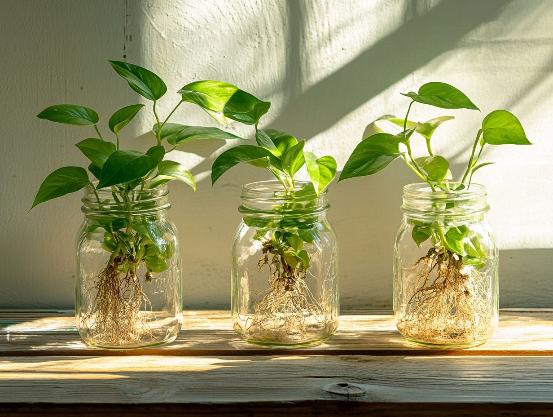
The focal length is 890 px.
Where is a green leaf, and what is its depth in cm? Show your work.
Position in the image: (225, 102)
Opposite edges: (181, 88), (265, 113)
Span in the image = sqrt((265 - 181)^2 + (113 - 88)^2) = 88 px
True span: about 6.7 cm
Distance from the camera = focal length * true span / span in the image = 890 * 6.7 / 88 = 67.8 cm
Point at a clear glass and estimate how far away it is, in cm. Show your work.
Position in the image: (128, 269)
Opposite edges: (126, 191), (129, 348)
Span in the image = sqrt((129 - 126)^2 + (348 - 191)^2) = 157 px
True span: about 12.4 cm
Distance from the camera = focal length * true span / span in the image = 890 * 12.4 / 157 = 70.3 cm
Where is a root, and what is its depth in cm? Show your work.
Position in the image: (284, 304)
Opposite edges: (269, 242), (290, 342)
Span in the image = sqrt((290 - 269)^2 + (342 - 242)^2) = 102 px
True span: about 8.1 cm
Distance from the camera = focal length * true span / span in the image = 890 * 8.1 / 102 = 70.7 cm
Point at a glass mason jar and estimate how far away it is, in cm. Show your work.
Position in the image: (445, 267)
Opposite edges: (448, 347), (450, 183)
Span in the image = sqrt((450 - 448)^2 + (347 - 183)^2) = 164 px
True span: about 12.9 cm
Distance from the camera = focal length * true span / span in the image = 890 * 12.9 / 164 = 70.0 cm
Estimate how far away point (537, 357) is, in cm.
68.0
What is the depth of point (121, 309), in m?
0.700
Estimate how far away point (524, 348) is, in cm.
69.6
